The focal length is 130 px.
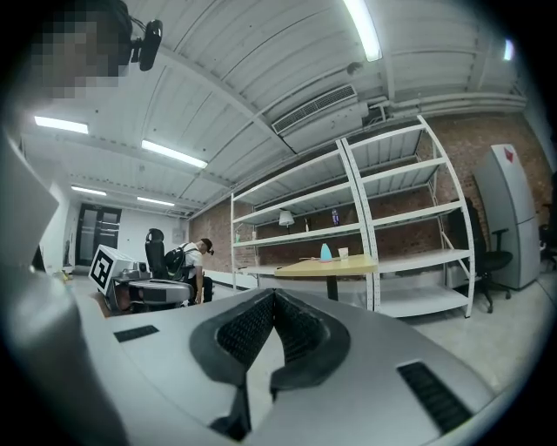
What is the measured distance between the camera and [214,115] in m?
1.531

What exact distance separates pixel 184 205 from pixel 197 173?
227.4 centimetres

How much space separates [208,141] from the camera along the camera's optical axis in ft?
6.595

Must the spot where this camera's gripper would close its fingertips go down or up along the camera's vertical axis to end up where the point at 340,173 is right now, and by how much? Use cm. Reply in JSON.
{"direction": "up", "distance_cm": 77.7}

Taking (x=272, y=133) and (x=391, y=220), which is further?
(x=272, y=133)

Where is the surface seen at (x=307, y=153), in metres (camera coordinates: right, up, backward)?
(0.557, 1.244, -2.130)

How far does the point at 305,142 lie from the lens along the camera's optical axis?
1.927 meters

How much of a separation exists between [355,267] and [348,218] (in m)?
1.327

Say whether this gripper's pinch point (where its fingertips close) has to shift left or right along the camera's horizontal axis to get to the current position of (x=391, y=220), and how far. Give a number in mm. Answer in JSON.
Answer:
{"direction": "right", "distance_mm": 981}

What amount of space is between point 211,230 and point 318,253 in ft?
11.255

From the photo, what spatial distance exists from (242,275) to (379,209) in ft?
9.358

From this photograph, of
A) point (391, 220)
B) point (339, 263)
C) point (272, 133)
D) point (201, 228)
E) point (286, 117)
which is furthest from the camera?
point (201, 228)

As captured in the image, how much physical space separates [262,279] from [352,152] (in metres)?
2.525

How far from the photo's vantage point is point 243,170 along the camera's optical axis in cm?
305.0

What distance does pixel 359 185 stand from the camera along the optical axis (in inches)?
43.35

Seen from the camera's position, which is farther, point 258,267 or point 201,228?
point 201,228

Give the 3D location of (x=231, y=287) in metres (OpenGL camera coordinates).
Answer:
(-1.097, -1.583, -3.003)

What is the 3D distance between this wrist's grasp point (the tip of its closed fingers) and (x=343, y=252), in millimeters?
904

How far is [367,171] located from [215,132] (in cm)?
247.1

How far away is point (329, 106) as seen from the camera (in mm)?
1295

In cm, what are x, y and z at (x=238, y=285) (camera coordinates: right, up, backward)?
(-89.1, -143.1, -286.5)

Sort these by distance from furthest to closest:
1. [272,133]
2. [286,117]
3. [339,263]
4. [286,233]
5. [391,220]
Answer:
[286,233], [272,133], [286,117], [391,220], [339,263]

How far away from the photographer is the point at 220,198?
145.07 inches

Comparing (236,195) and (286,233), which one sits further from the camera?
(236,195)

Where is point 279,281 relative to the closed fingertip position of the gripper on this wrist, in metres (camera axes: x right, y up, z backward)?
(0.074, -0.994, -2.174)

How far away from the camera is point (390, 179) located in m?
1.065

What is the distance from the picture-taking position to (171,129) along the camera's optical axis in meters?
1.541
